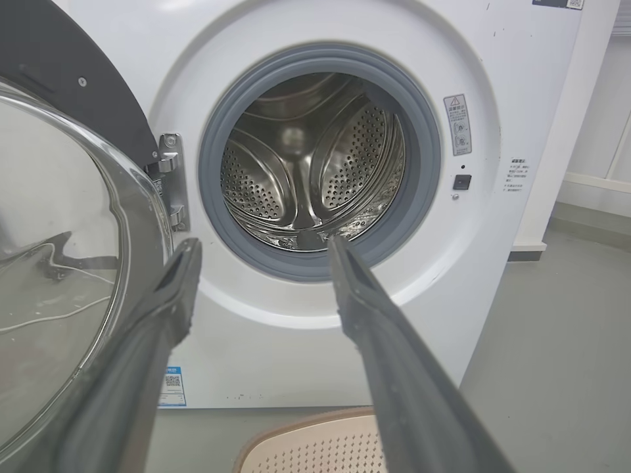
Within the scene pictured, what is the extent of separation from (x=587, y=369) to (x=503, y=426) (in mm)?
314

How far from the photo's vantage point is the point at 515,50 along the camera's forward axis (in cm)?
40.7

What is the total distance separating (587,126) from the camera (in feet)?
4.97

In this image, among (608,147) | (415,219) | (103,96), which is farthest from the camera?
(608,147)

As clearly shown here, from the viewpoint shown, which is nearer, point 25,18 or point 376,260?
point 25,18

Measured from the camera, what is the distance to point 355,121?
2.727ft

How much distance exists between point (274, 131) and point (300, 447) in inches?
25.65

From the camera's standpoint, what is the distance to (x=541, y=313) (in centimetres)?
102.0

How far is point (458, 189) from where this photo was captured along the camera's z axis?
1.635 feet

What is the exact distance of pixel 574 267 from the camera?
1.26 m

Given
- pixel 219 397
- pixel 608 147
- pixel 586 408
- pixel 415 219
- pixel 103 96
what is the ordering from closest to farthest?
pixel 103 96
pixel 415 219
pixel 219 397
pixel 586 408
pixel 608 147

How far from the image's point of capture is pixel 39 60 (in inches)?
8.40

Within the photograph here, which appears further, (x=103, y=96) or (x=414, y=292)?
(x=414, y=292)

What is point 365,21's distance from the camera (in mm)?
382

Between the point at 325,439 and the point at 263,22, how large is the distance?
1.943 feet

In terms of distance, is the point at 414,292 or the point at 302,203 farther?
the point at 302,203

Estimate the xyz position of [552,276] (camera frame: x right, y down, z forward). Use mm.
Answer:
(810, 139, 1204)

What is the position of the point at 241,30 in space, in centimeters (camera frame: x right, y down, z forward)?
(-8.8, -24.7, 36.9)

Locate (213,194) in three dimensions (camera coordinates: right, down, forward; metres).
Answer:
(-0.147, -0.061, 0.450)

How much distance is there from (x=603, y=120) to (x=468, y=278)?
58.75 inches

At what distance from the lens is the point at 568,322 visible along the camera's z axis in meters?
0.98

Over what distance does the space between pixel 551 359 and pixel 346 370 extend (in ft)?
1.90

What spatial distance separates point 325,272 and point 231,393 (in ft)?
1.00
